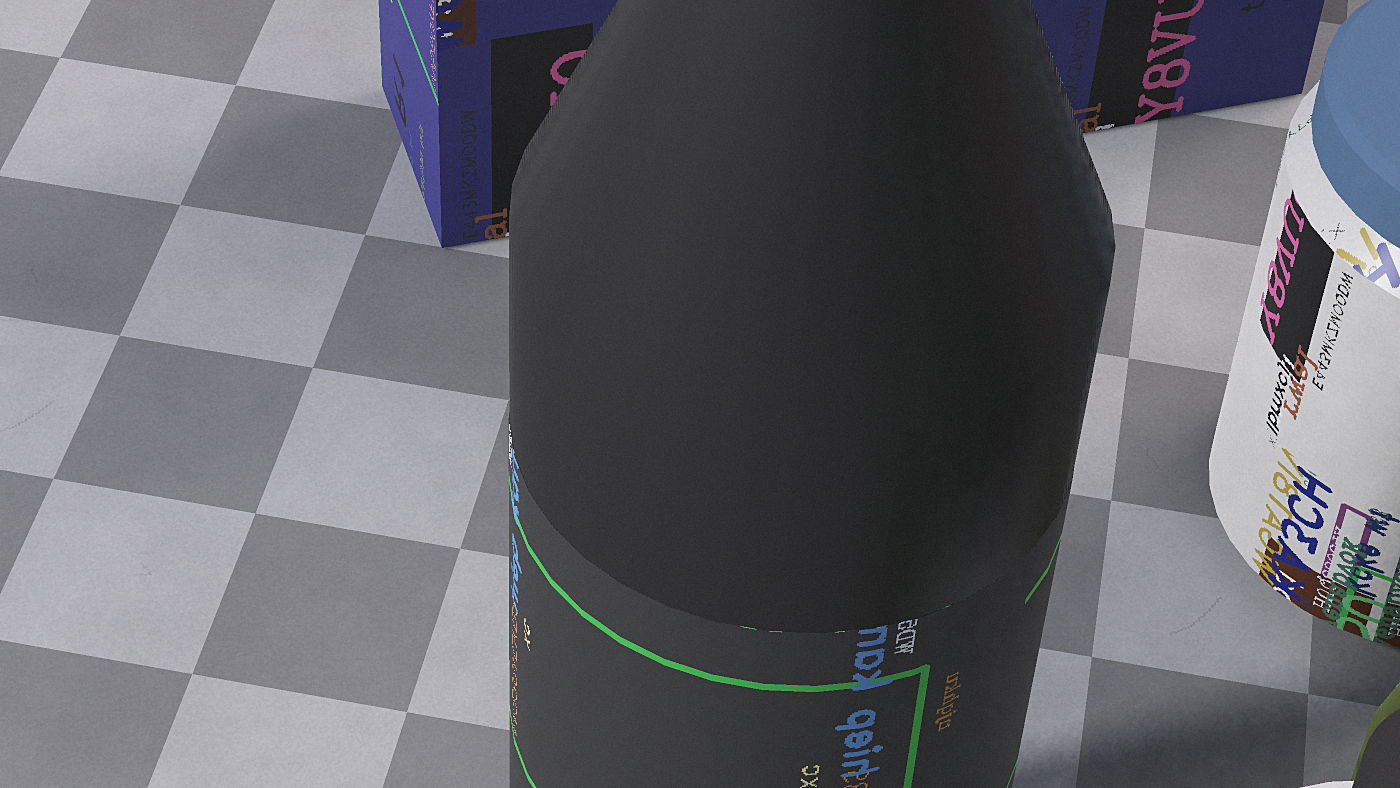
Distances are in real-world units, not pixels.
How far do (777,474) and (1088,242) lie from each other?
0.05m

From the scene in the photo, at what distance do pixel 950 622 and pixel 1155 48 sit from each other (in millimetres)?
307

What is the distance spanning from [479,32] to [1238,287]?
17.2 centimetres

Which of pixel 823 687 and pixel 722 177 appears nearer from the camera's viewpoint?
pixel 722 177

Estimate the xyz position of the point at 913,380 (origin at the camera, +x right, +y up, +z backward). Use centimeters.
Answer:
(2.5, 0.2, -34.9)

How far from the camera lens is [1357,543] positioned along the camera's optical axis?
0.55 metres

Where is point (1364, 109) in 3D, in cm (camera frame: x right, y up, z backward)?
(11.4, 4.9, -51.5)

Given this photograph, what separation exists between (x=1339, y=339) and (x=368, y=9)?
0.27 metres

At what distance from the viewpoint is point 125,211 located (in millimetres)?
643

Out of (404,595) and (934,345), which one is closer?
(934,345)

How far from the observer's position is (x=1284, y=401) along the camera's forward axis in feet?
1.80

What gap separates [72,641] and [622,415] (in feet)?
0.77

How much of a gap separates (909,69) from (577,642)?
0.10 m

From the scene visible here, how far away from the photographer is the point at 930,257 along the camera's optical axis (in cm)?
34.4

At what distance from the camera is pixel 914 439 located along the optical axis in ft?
1.16

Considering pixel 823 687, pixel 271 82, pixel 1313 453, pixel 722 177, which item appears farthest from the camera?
pixel 271 82

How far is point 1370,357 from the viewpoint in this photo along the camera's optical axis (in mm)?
524

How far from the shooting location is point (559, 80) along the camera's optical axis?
2.019 ft

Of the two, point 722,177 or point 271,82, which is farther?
point 271,82

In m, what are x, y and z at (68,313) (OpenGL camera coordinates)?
(-0.131, 0.017, -0.621)

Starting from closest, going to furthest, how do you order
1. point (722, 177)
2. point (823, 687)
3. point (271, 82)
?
point (722, 177) < point (823, 687) < point (271, 82)

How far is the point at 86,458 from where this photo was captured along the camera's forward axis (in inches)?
23.35

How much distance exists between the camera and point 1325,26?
2.316 ft
